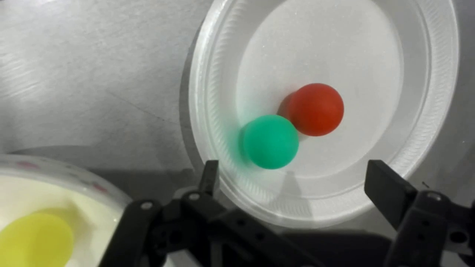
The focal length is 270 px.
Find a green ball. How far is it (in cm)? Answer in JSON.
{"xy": [271, 142], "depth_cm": 19.3}
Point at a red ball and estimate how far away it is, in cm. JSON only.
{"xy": [315, 109], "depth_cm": 19.3}
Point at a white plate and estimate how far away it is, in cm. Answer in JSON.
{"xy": [322, 48], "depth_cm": 21.4}
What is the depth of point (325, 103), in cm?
19.1
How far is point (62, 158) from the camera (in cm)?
18.5
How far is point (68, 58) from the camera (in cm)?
16.9
